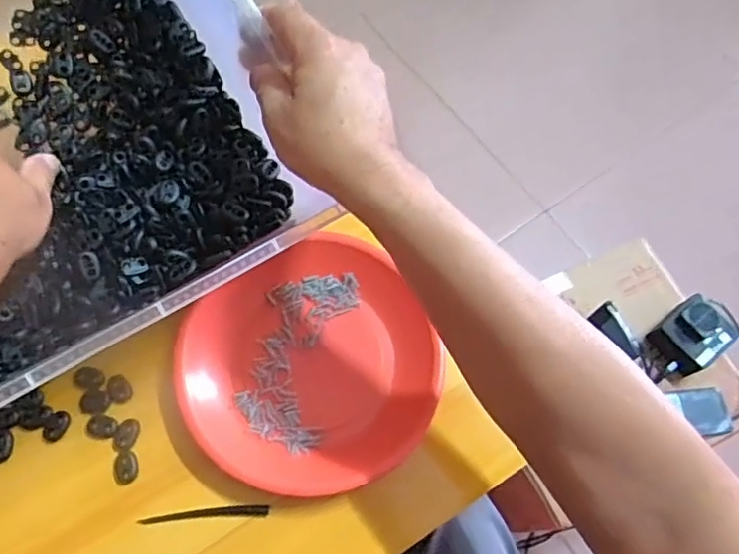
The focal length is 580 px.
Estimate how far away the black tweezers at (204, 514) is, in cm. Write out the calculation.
Edge pixels: (139, 520), (270, 511)
Actual span across the line of sight ≈ 9.1 cm
Span in the image = √((270 - 139)² + (520 - 511)²) = 131 px
Distance from the camera = focal length · actual span / span in the image = 580 · 9.1 / 131 = 40.3 cm
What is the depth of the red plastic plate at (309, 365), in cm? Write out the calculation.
Edge pixels: (195, 440), (424, 311)
Actual span across the line of sight ≈ 19.9 cm
Span in the image = √((424 - 195)² + (440 - 311)²) = 263 px
Distance from the camera = focal length · actual span / span in the image = 580 · 19.9 / 263 = 43.9 cm
